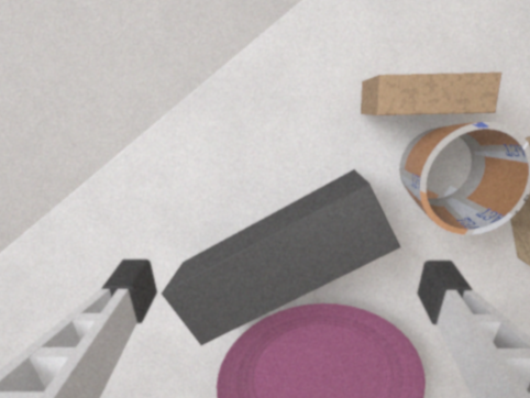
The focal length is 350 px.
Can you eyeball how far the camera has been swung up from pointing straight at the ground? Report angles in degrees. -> approximately 15°
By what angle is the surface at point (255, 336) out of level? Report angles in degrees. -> approximately 29°
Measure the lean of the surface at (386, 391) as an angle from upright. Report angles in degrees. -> approximately 63°
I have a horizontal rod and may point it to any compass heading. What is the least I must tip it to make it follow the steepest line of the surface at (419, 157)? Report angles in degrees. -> approximately 85°
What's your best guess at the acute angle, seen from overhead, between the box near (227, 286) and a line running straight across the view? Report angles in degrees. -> approximately 30°
